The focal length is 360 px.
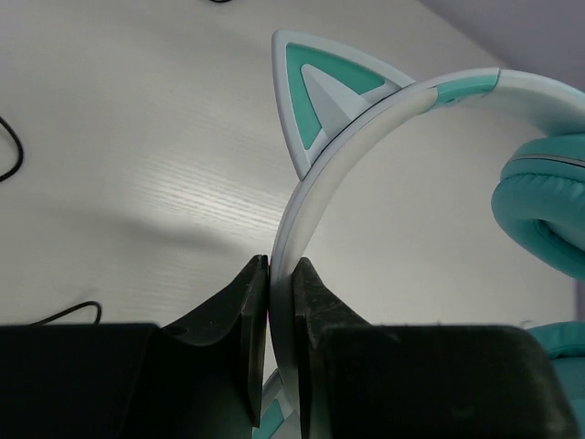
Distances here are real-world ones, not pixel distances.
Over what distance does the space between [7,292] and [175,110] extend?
7.19 inches

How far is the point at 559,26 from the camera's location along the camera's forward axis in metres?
0.498

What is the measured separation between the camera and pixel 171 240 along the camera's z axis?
11.53 inches

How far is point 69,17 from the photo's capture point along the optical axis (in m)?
0.272

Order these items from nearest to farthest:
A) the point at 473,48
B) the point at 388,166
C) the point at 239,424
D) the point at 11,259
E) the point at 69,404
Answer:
the point at 69,404 → the point at 239,424 → the point at 11,259 → the point at 388,166 → the point at 473,48

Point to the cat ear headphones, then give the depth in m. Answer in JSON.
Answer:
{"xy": [548, 210], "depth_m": 0.135}

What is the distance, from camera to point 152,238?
0.286m

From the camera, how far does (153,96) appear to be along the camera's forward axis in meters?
0.297

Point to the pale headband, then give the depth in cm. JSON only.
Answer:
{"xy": [356, 155], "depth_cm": 12.6}

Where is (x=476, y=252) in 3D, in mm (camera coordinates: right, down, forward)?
(247, 38, 483)

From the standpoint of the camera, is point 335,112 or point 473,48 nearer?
point 335,112

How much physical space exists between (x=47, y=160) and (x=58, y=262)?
75 millimetres

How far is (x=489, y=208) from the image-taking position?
0.507 metres

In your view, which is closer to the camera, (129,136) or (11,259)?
(11,259)

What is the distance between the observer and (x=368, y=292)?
386 mm

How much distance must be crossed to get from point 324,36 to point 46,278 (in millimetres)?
353

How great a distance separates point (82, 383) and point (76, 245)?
0.884 ft

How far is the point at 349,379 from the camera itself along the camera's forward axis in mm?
31

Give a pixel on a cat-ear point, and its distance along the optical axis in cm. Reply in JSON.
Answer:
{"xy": [315, 87], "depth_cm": 12.5}

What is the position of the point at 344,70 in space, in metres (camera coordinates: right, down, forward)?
(0.017, -0.054, 0.125)
